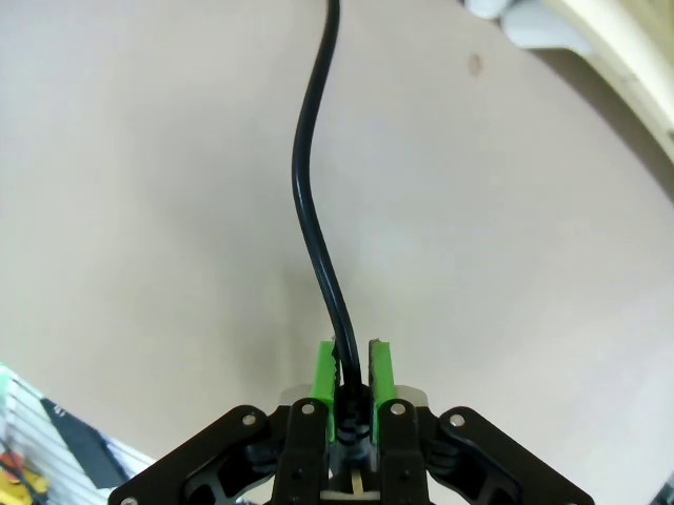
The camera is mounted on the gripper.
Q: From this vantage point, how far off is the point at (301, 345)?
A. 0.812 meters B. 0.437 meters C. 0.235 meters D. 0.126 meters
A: C
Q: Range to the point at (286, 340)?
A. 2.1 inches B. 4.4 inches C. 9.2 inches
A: C
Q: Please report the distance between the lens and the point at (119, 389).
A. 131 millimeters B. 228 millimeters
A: B
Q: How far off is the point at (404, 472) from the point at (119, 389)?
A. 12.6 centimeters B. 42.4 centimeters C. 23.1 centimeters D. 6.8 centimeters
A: C
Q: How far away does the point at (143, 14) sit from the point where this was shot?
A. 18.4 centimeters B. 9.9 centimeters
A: A
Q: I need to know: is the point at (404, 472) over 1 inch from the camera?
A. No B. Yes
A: B
